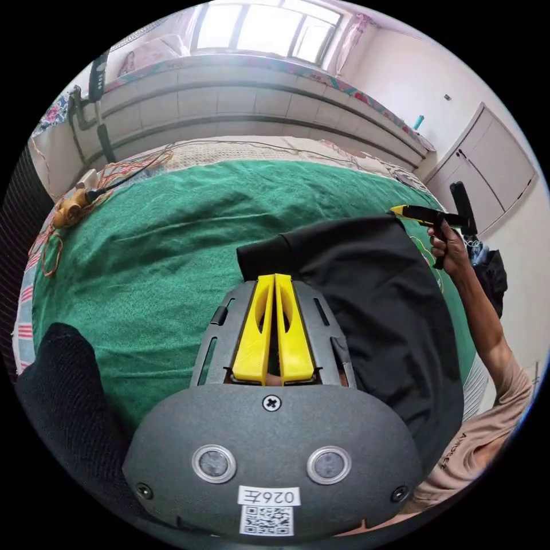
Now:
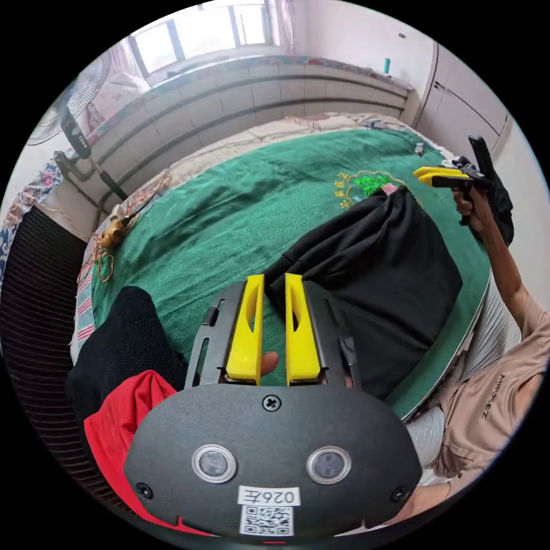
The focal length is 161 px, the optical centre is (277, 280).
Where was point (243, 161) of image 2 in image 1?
[275, 170]
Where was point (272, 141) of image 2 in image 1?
[310, 159]
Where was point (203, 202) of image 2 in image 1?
[204, 207]
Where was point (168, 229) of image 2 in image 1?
[140, 232]
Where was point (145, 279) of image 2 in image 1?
[92, 298]
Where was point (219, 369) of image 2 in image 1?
on the gripper
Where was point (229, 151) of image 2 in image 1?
[255, 151]
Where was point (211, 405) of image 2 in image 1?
on the gripper
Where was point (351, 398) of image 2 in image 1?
on the gripper
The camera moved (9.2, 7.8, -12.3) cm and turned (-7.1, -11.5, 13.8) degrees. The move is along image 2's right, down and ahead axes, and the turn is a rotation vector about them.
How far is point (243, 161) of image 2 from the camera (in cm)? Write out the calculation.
Match in image 1: (275, 170)
Lens distortion: too large to triangulate
Depth by eye: about 39.6 cm
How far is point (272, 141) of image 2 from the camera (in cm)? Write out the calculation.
Match in image 1: (310, 159)
Lens distortion: too large to triangulate
Depth by eye: about 44.5 cm
